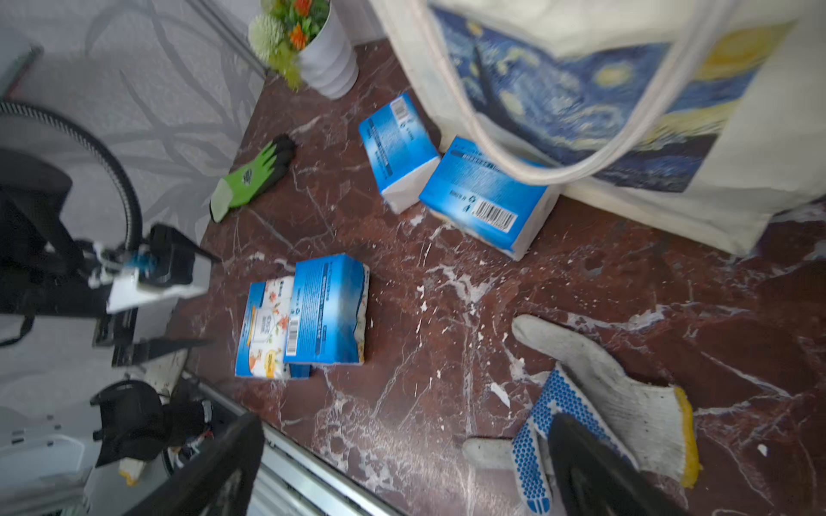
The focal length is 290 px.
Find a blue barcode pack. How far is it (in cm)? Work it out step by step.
Location: (402, 155)
Endpoints: (372, 168), (429, 139)
Span in the image = √((429 − 372)² + (168 − 139)²) = 64 px
Real span ≈ 8.7 cm
Depth = focal length × real span ÷ span in the image = 290 × 8.7 ÷ 64 = 39.4 cm
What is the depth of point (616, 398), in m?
0.275
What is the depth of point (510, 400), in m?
0.321
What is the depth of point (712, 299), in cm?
27.3
